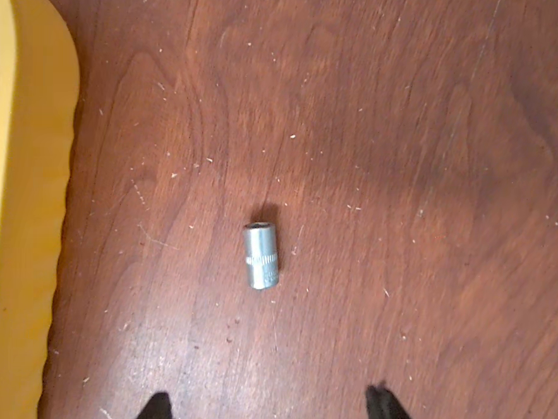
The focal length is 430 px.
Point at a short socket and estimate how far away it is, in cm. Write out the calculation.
Position in the image: (260, 257)
Edges: (259, 222), (264, 289)
Apparent size = sqrt((264 - 259)^2 + (289 - 222)^2) = 67 px
Physical size: about 2.6 cm
Distance from the camera = focal length * physical size / apparent size = 430 * 2.6 / 67 = 16.7 cm
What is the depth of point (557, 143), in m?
0.178
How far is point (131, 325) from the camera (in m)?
0.193
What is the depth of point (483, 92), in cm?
17.8
